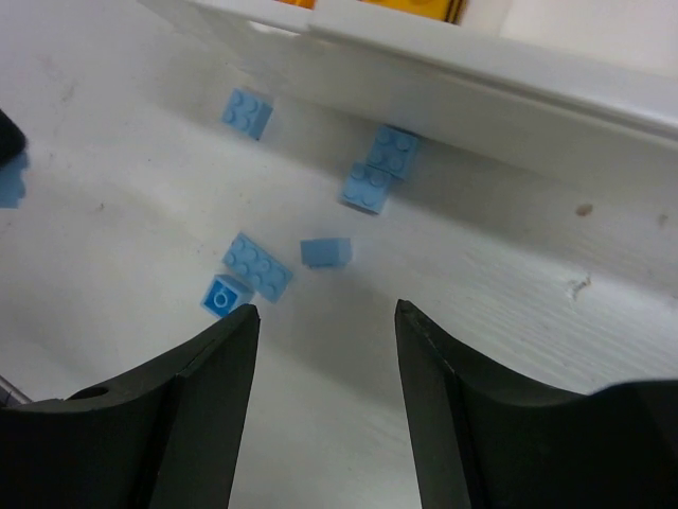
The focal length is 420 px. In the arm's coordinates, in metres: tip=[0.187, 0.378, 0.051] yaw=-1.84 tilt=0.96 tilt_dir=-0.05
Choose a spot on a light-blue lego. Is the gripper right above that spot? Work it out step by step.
Light-blue lego: at (265, 273)
Where the gripper would land: (347, 307)
Offset right in the image ≈ -0.036 m
Offset up in the image ≈ 0.014 m
Image right, in the arm's axes = (cos(yaw), sin(yaw)) = (cos(-1.84), sin(-1.84)) = (-0.266, -0.964)
Image up, in the arm's axes = (-sin(yaw), cos(yaw)) = (0.964, -0.266)
Move = offset right × image right + offset up × image up = -0.036 × (-0.266, -0.964) + 0.014 × (0.964, -0.266) = (0.023, 0.031) m
Goal = tip + move = (0.187, 0.378) + (0.023, 0.031) = (0.210, 0.409) m
Length of the move = √(0.023² + 0.031²) = 0.039 m
Lined up (within 0.02 m)? 0.039 ≥ 0.02, so no
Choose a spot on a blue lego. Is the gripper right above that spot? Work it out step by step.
Blue lego: at (246, 113)
Where the gripper would land: (347, 307)
Offset right in the image ≈ -0.040 m
Offset up in the image ≈ 0.082 m
Image right, in the arm's axes = (cos(yaw), sin(yaw)) = (cos(-1.84), sin(-1.84)) = (-0.266, -0.964)
Image up, in the arm's axes = (-sin(yaw), cos(yaw)) = (0.964, -0.266)
Move = offset right × image right + offset up × image up = -0.040 × (-0.266, -0.964) + 0.082 × (0.964, -0.266) = (0.090, 0.017) m
Goal = tip + move = (0.187, 0.378) + (0.090, 0.017) = (0.277, 0.395) m
Length of the move = √(0.090² + 0.017²) = 0.092 m
Lined up (within 0.02 m)? 0.092 ≥ 0.02, so no
